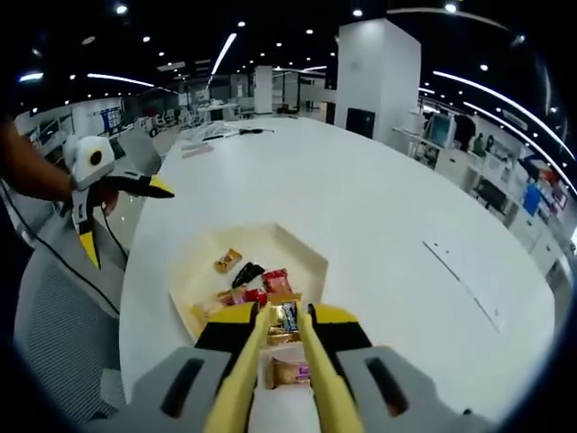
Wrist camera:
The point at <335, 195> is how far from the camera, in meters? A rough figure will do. around 0.46 m
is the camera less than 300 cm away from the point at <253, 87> no
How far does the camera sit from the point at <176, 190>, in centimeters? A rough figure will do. around 47 cm
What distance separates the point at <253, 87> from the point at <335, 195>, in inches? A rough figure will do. around 256 in
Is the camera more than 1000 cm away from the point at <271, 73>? no
